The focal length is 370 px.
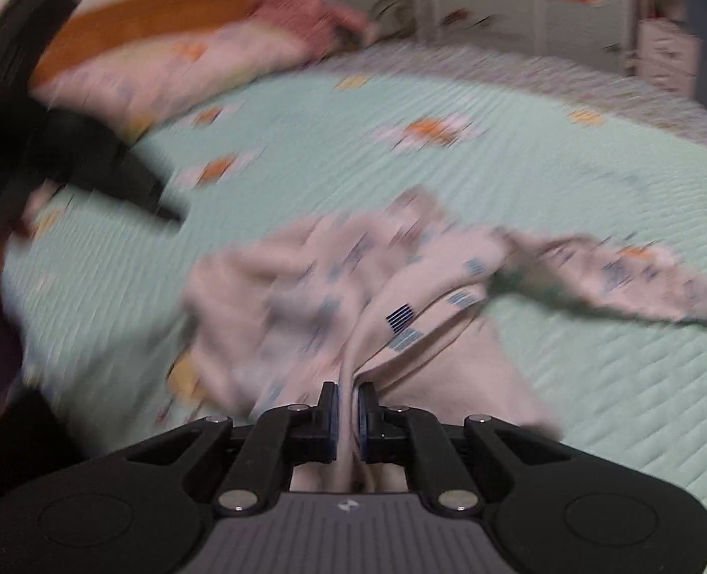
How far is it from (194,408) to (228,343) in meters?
0.059

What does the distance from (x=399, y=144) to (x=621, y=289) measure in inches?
14.52

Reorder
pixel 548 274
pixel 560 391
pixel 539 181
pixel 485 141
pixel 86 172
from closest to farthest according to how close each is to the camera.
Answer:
1. pixel 86 172
2. pixel 560 391
3. pixel 548 274
4. pixel 539 181
5. pixel 485 141

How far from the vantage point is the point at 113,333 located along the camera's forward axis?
0.290 meters

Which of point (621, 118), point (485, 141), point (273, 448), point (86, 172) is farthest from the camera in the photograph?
point (621, 118)

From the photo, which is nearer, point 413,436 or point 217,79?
point 413,436

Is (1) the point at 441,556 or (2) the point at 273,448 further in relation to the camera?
(2) the point at 273,448

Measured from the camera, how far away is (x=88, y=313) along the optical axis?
315 millimetres

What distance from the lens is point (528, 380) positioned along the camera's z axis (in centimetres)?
21.9

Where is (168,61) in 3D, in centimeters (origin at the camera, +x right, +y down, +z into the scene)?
(-49.8, -62.1, 79.3)

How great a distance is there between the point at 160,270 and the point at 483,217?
1.095ft

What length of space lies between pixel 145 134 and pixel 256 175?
55.3 cm

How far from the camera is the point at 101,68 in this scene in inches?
26.83

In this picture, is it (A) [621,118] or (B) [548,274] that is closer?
(B) [548,274]

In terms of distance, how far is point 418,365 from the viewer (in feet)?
0.527

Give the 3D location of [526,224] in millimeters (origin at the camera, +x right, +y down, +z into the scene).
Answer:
(174, -64, 344)

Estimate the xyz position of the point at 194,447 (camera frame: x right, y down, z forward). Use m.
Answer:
(-0.034, 0.034, 0.070)

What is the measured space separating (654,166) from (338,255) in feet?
1.909

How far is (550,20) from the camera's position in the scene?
1.566m

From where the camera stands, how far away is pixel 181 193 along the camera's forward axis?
490 mm

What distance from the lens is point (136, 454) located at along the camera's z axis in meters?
0.064

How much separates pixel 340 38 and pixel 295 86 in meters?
0.618

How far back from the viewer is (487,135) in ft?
1.737
